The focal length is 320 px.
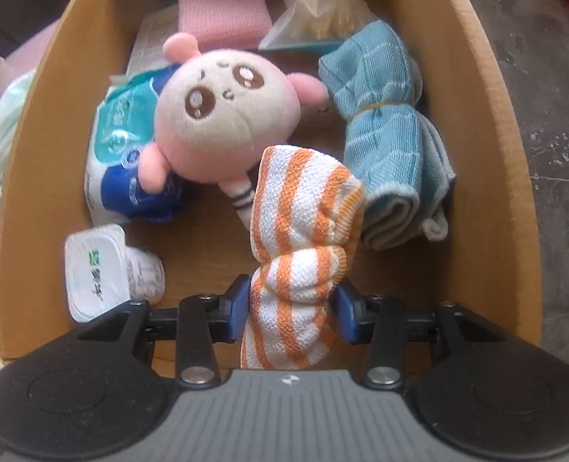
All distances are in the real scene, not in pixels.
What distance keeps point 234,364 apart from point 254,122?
0.161 meters

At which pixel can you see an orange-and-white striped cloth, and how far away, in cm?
(303,242), 12.0 cm

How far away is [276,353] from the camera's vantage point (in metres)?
0.126

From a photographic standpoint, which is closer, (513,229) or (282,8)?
(513,229)

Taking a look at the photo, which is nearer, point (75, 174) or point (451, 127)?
point (451, 127)

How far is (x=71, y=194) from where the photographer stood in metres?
0.206

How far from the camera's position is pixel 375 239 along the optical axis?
0.171 meters

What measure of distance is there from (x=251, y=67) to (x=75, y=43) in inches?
6.70

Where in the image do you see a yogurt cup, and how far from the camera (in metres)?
(95, 268), 0.189 metres

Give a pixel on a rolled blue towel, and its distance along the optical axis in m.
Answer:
[388,141], 0.156 m

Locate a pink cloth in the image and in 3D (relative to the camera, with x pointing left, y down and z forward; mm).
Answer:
(222,9), at (56, -193, 224)

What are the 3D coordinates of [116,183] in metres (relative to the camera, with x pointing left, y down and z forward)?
(0.123, -0.033, 0.207)

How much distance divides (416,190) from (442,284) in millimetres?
75

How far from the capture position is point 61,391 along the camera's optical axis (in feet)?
0.148

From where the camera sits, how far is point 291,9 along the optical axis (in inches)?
8.31

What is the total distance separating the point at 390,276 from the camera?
204 millimetres

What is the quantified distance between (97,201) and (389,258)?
219 millimetres

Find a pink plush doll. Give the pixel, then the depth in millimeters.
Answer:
(210, 119), 169 millimeters

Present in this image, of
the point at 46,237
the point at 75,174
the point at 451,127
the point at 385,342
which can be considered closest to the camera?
the point at 385,342

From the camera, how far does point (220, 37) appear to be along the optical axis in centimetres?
22.2

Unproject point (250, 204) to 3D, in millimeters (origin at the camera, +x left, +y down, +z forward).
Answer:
(23, -17, 208)

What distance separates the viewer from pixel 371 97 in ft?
0.576

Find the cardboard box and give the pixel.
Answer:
(493, 187)
